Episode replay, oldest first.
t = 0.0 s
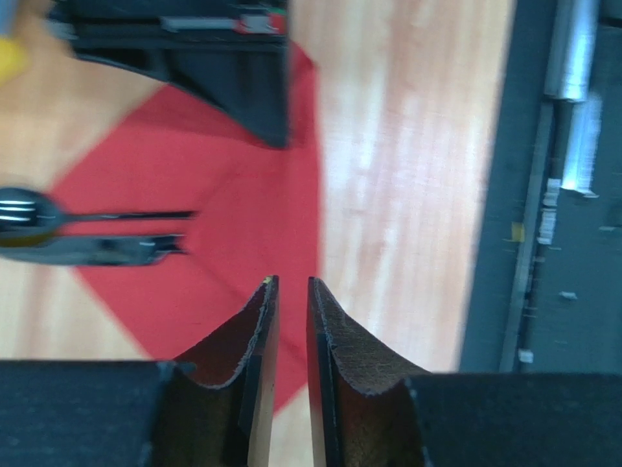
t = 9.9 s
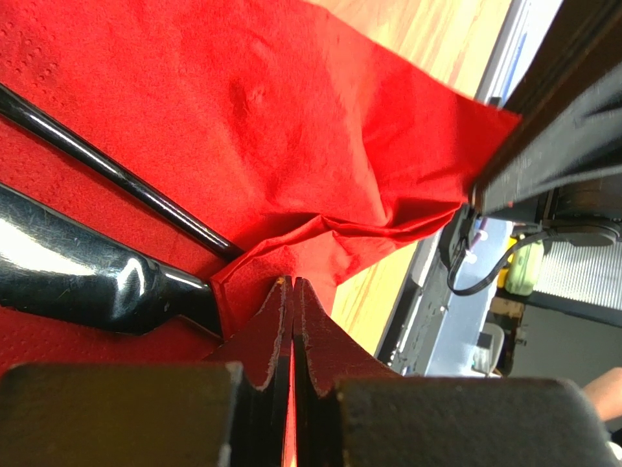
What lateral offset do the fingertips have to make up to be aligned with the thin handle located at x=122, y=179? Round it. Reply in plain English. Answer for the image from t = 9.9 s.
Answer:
The arm's lateral step to align the jaws with the thin handle located at x=122, y=179 is 4 cm left.
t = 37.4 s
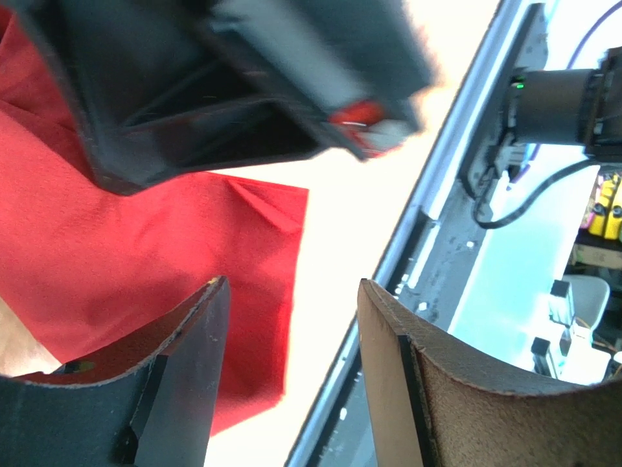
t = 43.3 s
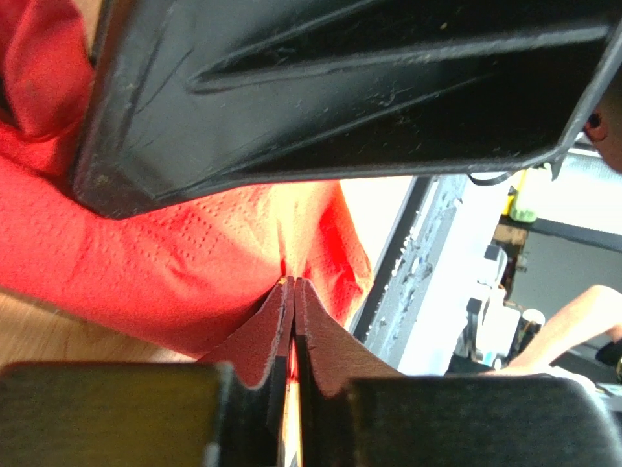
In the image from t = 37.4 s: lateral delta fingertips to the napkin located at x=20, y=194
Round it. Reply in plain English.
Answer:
The sideways correction needed to align the end effector with the napkin located at x=20, y=194 is 8 cm left.
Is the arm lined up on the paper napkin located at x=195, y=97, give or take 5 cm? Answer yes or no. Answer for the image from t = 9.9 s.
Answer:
No
